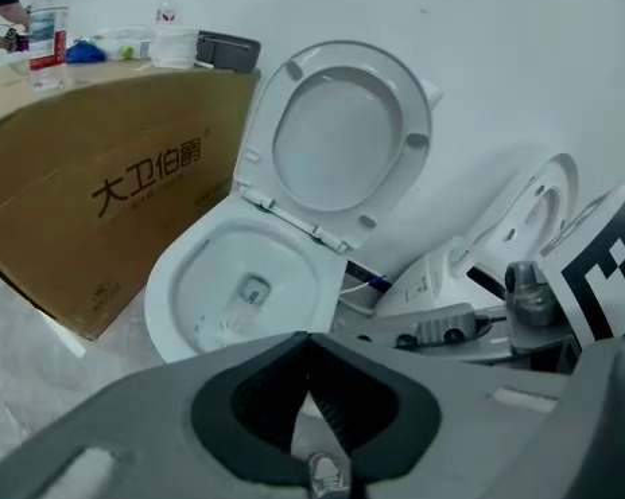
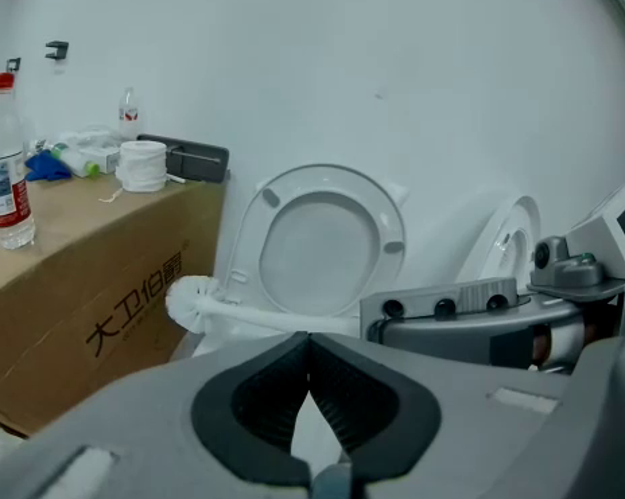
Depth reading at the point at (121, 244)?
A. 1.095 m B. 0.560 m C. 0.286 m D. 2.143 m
C. 0.286 m
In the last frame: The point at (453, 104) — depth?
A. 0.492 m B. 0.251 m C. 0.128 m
A. 0.492 m
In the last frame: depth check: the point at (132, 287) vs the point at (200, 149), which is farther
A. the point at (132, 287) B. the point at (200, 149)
B. the point at (200, 149)
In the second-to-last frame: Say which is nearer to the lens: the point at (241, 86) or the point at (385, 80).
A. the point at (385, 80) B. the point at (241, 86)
A. the point at (385, 80)
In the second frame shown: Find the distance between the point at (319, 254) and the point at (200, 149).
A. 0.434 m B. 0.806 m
A. 0.434 m
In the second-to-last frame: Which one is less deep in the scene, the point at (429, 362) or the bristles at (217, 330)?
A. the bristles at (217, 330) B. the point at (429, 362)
B. the point at (429, 362)
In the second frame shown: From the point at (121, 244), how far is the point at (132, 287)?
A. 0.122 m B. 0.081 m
A. 0.122 m
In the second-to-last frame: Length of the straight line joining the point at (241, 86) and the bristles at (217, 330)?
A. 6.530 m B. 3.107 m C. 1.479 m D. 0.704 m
D. 0.704 m
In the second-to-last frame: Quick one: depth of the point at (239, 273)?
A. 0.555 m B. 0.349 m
A. 0.555 m
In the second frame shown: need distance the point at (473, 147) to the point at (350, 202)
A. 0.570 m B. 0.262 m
A. 0.570 m
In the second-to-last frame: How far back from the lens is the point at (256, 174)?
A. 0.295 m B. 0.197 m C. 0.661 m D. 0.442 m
D. 0.442 m
